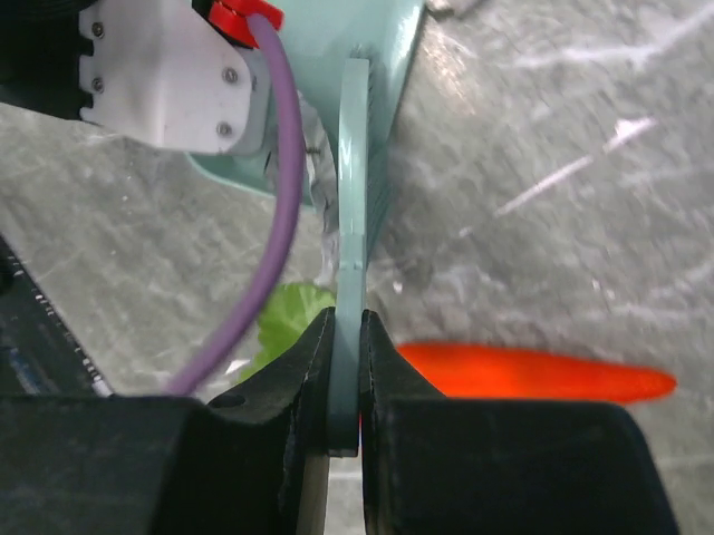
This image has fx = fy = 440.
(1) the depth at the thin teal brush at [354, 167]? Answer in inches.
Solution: 5.8
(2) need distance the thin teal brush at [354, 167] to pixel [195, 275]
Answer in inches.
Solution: 8.5
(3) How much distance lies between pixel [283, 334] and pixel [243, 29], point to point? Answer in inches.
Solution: 7.3
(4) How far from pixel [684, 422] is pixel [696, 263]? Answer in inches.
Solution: 4.0
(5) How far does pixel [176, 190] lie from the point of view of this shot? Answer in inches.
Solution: 12.2
